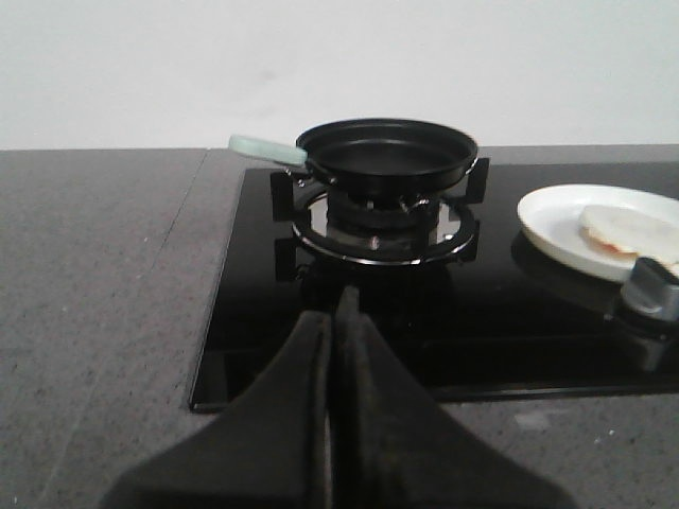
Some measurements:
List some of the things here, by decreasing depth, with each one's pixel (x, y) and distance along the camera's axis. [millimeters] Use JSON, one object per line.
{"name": "black frying pan", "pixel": [366, 158], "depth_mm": 528}
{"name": "white plate", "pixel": [549, 216], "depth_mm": 514}
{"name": "flat round bread", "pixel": [620, 230], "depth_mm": 460}
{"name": "black gas stove", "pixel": [453, 285], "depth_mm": 419}

